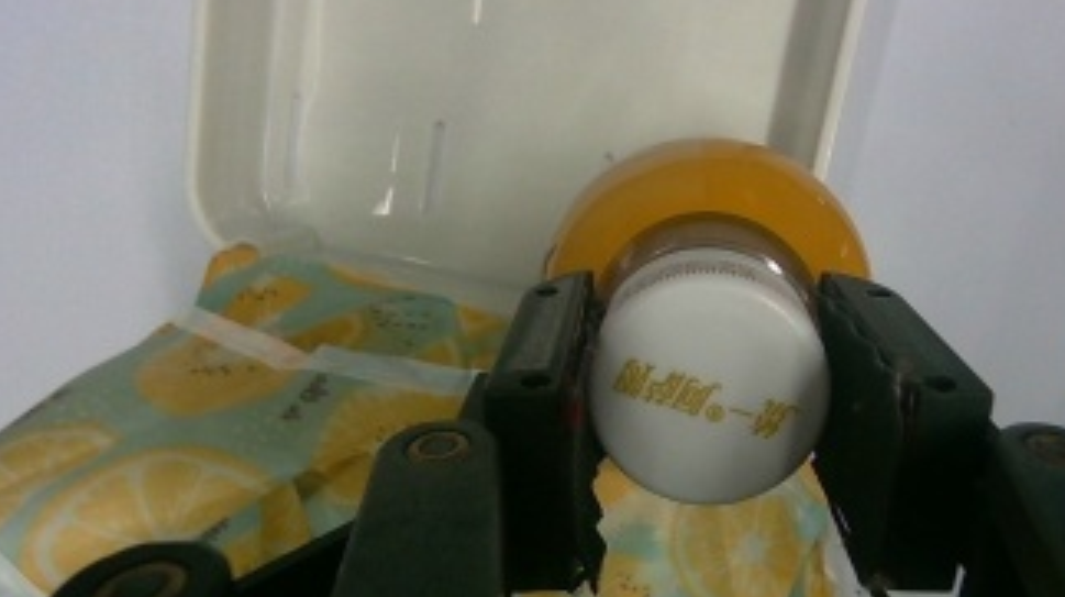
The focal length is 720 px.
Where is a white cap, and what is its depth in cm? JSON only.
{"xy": [710, 371], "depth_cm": 9.0}
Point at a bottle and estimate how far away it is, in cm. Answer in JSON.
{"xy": [703, 232], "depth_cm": 11.3}
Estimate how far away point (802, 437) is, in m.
0.093
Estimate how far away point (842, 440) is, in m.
0.091
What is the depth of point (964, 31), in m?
0.248
